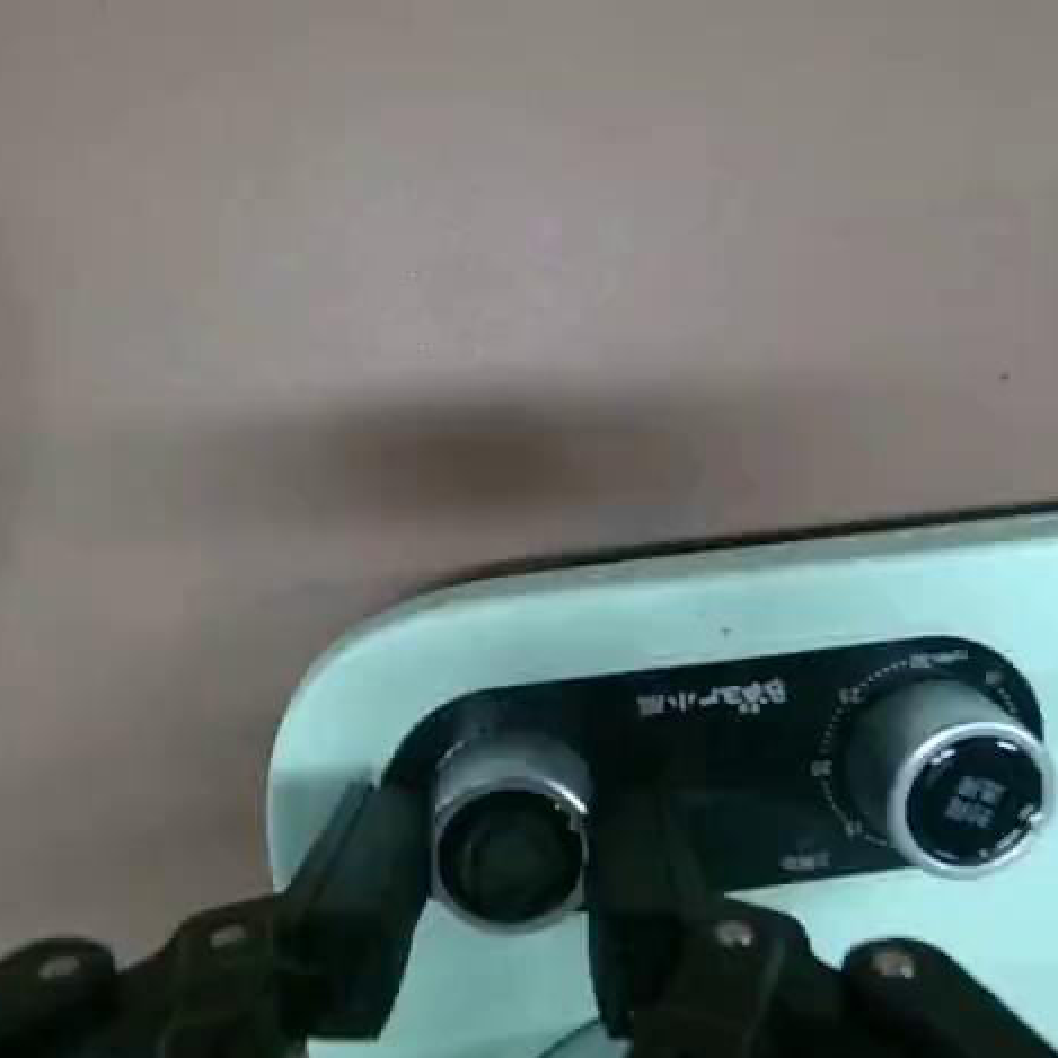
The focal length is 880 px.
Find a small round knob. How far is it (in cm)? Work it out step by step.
Location: (950, 777)
Opposite edges: (888, 837), (1009, 716)
Apparent size = sqrt((1009 - 888)**2 + (837 - 716)**2) = 171 px
Actual size ~ 3.1 cm
Depth = focal length * actual size / apparent size = 880 * 3.1 / 171 = 16.0 cm
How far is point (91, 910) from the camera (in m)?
0.228
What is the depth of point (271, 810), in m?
0.171
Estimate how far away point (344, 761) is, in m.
0.169
